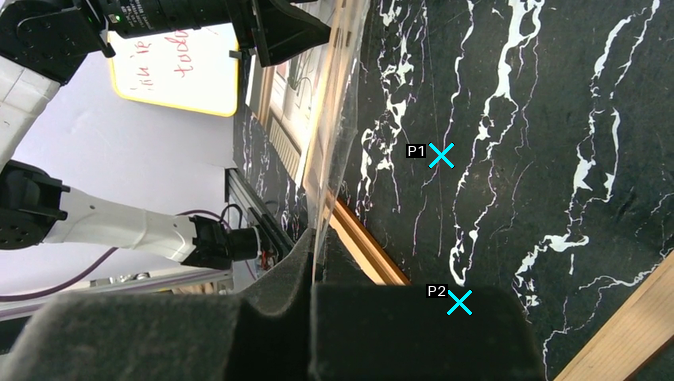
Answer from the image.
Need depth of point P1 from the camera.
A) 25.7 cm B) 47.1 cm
A) 25.7 cm
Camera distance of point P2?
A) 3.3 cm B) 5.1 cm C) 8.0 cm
A) 3.3 cm
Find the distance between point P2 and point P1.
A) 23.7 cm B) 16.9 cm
A) 23.7 cm
